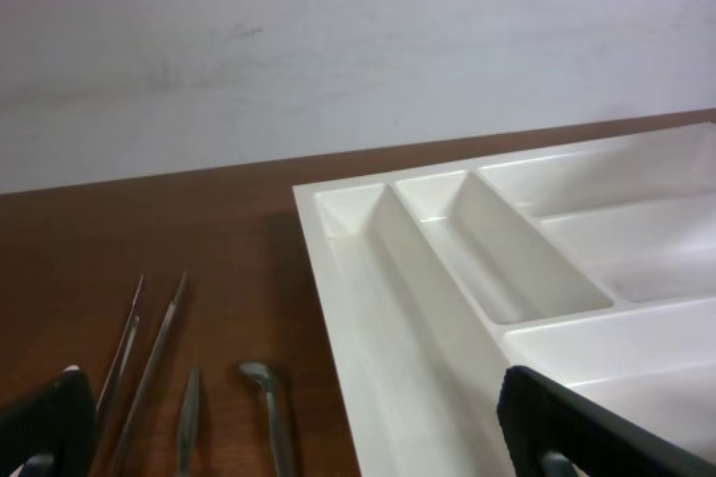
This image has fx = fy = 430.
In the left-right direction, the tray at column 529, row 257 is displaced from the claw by 7.1 inches right.
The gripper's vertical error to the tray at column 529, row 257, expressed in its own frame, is 3.4 inches down.
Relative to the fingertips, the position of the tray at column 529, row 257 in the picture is higher.
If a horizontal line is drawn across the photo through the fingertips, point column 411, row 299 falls above it.
